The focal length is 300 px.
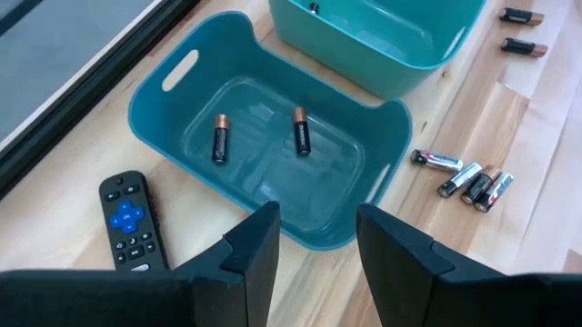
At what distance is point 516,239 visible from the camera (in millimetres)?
291

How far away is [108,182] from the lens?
264 mm

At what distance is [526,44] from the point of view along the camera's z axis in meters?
0.358

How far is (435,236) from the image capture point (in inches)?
11.29

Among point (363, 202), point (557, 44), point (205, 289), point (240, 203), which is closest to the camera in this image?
point (205, 289)

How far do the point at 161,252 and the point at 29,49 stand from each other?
5.278 ft

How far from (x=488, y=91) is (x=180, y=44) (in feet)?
1.116

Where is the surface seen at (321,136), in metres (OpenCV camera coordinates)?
(0.029, -0.032, 0.307)

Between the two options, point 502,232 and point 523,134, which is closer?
point 502,232

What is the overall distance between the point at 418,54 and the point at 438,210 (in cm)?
18.7

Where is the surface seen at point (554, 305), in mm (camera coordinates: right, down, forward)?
(32, 17, 36)

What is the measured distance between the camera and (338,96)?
278mm

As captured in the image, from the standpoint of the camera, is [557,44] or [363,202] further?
[557,44]

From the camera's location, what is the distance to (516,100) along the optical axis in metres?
0.343

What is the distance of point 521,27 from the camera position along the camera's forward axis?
0.378 meters

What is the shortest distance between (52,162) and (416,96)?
388 mm

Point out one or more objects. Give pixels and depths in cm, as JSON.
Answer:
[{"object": "remote", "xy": [130, 222], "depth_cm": 25.2}]

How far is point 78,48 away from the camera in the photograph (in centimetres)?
130.9
